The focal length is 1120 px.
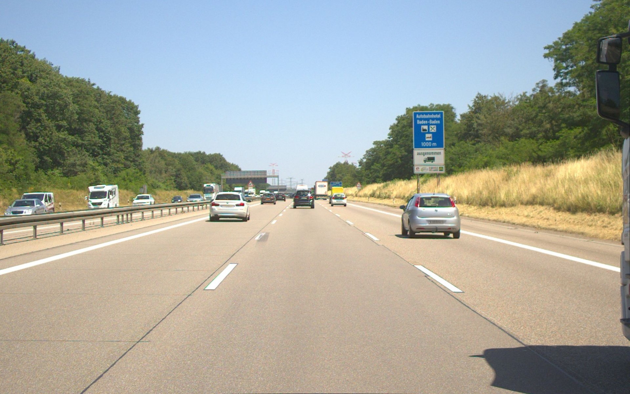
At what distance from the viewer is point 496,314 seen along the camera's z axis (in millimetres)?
14149

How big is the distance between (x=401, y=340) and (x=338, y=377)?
233 cm

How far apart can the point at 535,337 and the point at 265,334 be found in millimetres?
2858

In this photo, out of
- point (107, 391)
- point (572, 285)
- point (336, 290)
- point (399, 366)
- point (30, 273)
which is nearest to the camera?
point (107, 391)

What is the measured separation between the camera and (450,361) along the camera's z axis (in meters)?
10.2

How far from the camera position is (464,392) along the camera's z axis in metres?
8.71

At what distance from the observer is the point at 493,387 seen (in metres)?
8.88

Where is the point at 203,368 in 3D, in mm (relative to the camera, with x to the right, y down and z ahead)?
(-932, 1496, 9628)

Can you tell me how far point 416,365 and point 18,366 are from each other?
3440mm

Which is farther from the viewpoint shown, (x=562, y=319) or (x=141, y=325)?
(x=562, y=319)

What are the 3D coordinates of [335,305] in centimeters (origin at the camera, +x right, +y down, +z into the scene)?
(31, 149, 1504)

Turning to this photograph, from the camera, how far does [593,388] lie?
8.82 metres

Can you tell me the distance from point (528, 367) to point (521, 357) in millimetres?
629

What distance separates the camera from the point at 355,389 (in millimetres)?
8843

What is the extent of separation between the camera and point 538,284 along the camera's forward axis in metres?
18.7

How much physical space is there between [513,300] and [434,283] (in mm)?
2852

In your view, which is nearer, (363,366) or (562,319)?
(363,366)

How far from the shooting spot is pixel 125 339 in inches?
455

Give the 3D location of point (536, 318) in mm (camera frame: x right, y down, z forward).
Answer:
(2722, 1518, 13660)

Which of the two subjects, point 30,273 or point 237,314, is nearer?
point 237,314

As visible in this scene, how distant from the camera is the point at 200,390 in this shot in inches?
341

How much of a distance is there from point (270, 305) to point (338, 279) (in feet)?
14.7

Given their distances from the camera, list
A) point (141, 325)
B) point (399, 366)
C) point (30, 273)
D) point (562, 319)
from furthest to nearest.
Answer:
point (30, 273) > point (562, 319) > point (141, 325) > point (399, 366)
